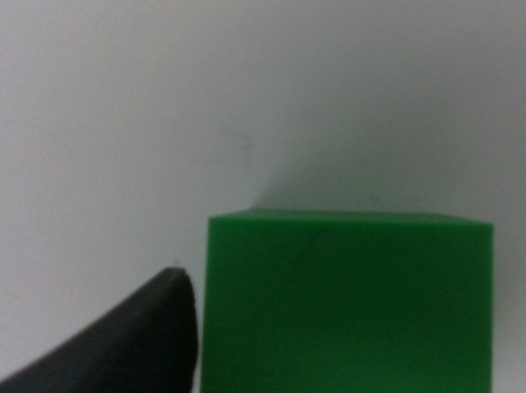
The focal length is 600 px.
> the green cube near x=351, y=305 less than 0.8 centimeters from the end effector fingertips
nope
